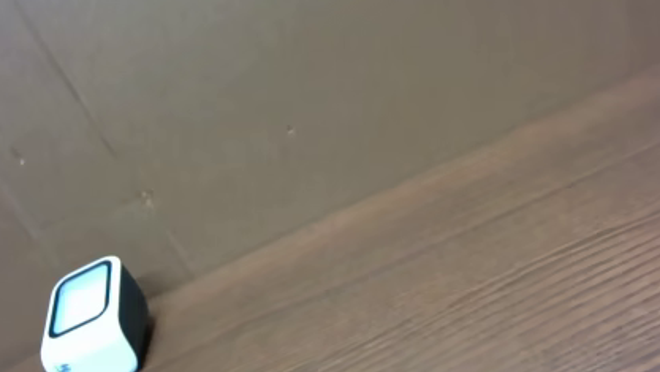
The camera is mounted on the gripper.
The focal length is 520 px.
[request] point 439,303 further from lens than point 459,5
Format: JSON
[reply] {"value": false}
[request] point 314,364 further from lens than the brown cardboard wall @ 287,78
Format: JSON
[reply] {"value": false}
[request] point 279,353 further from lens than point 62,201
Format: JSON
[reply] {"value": false}
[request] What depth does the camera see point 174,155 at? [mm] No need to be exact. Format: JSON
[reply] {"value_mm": 595}
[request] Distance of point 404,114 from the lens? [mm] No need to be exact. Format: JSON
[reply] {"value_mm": 610}
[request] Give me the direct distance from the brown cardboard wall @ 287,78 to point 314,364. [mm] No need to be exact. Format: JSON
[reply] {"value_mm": 323}
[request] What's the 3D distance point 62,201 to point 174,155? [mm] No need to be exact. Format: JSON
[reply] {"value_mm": 148}
